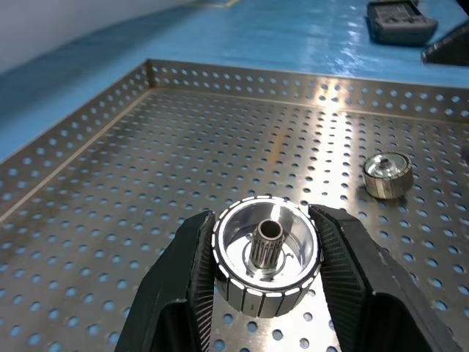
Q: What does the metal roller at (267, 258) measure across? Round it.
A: Approximately 3 cm.
